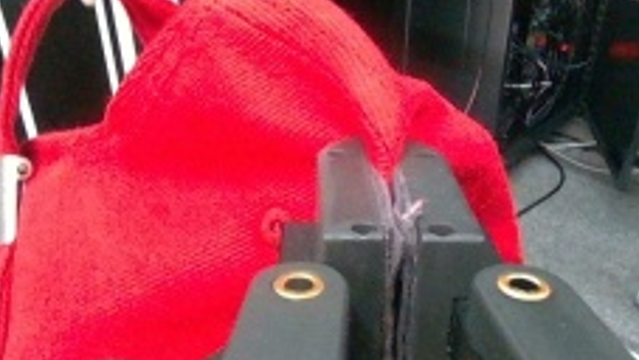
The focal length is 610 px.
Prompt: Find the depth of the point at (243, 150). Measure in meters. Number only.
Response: 0.136

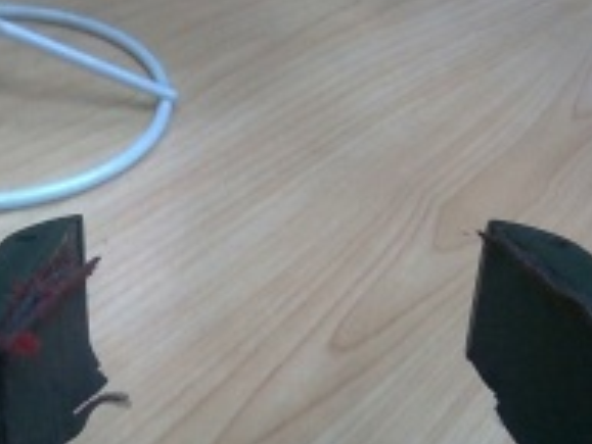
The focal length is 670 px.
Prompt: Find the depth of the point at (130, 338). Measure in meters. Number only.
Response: 0.171

